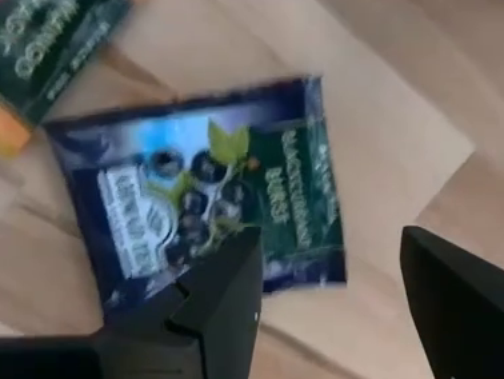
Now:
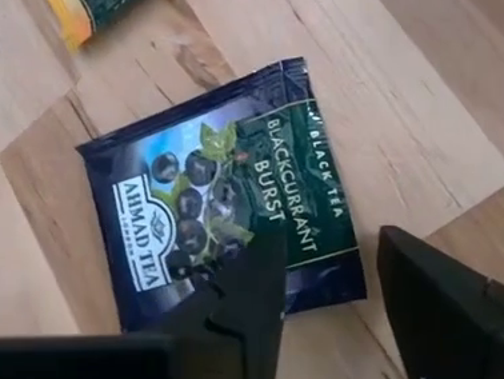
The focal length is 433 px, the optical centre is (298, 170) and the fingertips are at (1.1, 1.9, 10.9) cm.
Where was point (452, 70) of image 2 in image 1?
[412, 74]
